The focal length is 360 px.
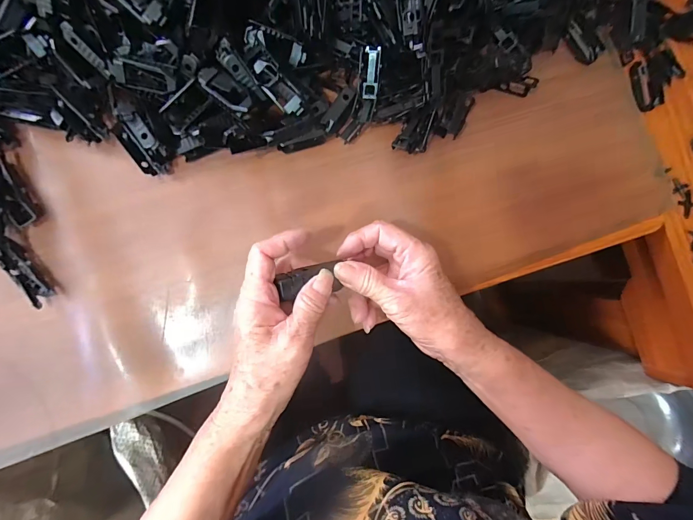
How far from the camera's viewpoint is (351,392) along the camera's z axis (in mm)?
507

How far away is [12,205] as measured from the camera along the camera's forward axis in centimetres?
30.6

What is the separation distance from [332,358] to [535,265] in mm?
300

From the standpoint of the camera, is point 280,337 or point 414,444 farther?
point 414,444

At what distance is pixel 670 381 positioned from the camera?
43.7cm

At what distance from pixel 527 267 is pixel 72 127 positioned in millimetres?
438

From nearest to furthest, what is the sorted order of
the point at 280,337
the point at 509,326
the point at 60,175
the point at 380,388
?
1. the point at 280,337
2. the point at 60,175
3. the point at 380,388
4. the point at 509,326

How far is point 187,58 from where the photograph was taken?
0.285 meters

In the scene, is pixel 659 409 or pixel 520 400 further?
pixel 659 409

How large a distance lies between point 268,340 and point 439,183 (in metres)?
0.217

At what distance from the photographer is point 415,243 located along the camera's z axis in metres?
0.268

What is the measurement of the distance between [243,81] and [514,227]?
28.2 centimetres

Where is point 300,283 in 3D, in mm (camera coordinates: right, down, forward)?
(-34, 18, 266)

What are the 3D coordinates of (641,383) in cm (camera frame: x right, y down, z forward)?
(36.7, 15.4, 44.2)

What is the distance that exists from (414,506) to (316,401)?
0.828ft

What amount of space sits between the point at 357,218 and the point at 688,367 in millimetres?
404

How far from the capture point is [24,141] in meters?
0.326

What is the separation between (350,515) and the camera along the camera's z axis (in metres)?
0.285

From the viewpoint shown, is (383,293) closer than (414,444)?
Yes

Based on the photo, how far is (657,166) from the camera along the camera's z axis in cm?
36.0

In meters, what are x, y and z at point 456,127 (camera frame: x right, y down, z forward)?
(0.106, -0.128, 0.343)

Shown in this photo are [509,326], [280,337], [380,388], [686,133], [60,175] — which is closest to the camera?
[280,337]

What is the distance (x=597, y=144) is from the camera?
1.186 feet
